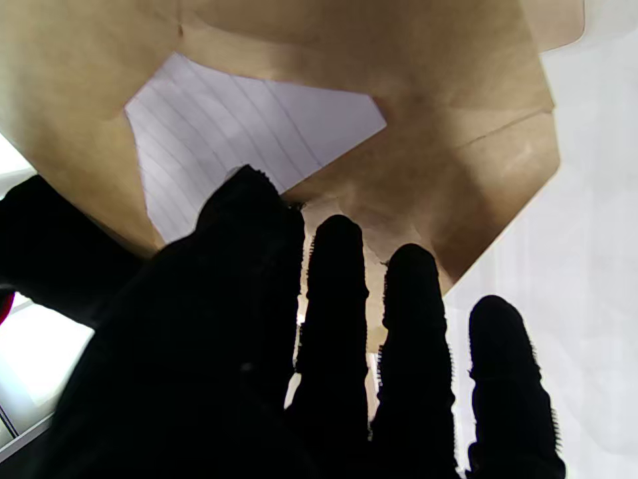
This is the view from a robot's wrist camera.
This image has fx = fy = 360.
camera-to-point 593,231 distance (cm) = 39
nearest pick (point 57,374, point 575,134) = point 575,134
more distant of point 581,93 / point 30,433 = point 30,433
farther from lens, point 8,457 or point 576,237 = point 8,457
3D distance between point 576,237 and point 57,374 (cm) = 340
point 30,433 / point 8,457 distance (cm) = 17
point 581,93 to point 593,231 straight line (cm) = 15
